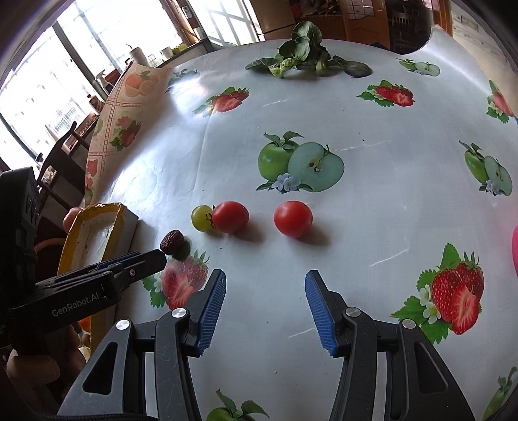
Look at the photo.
Question: On a slide of this picture viewed from its reverse side, which way from the green grape at (200, 217) is the small red tomato at (292, 217), right or left?
Answer: left

Question: A list of the two items meant to run from right to left was accidentally written left to right. Which item heads that mistaken list, the small red tomato at (292, 217) or the green grape at (200, 217)?
Answer: the green grape

